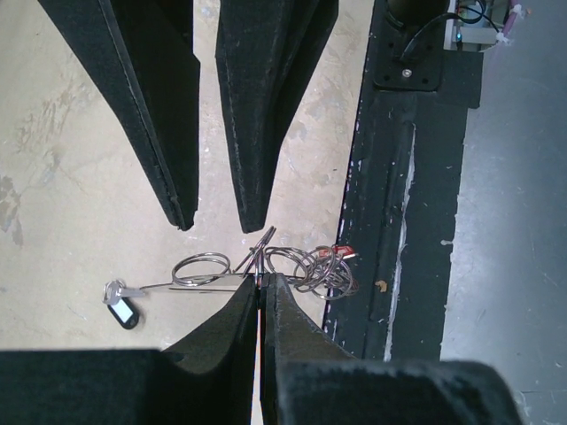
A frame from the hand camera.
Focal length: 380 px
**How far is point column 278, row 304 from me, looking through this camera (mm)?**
The camera is 108 millimetres from point column 278, row 304.

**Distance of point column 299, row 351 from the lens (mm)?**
Its depth is about 78 millimetres.

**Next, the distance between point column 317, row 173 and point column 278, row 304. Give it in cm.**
My estimate is 31.5 centimetres.

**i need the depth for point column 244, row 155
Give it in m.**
The depth is 0.095 metres.

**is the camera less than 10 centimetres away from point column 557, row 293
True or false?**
false

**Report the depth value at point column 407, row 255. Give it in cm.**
Depth: 37.5 centimetres.

